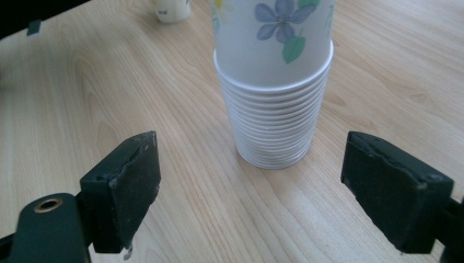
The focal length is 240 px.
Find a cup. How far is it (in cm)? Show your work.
Pixel: (173, 15)
Edges: (155, 11), (189, 11)
Size in pixels = 189 - 155 = 34 px
Actual size ≈ 5.0 cm
Depth = focal length · actual size / size in pixels = 240 · 5.0 / 34 = 35.3 cm
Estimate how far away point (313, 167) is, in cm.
20.7
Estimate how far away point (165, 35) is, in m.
0.353
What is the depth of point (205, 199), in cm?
20.6
